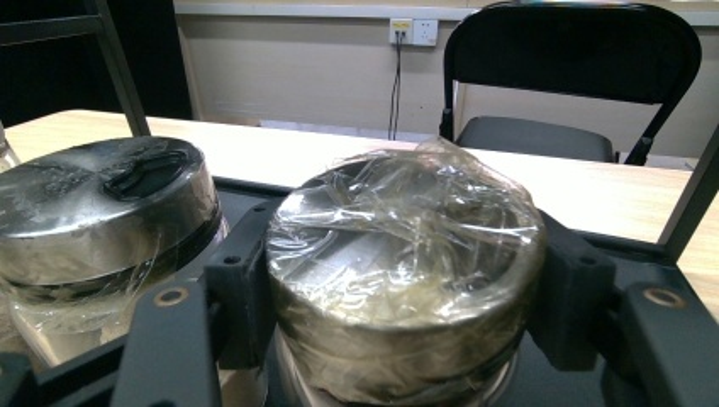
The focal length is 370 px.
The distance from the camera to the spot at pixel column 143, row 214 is 0.088 m.
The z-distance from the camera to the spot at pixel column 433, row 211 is 0.080 m.
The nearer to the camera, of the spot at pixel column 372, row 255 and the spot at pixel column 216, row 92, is the spot at pixel column 372, row 255.
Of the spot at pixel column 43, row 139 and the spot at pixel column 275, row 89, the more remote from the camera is the spot at pixel column 275, row 89.
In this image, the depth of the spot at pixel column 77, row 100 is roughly 1.319 m.
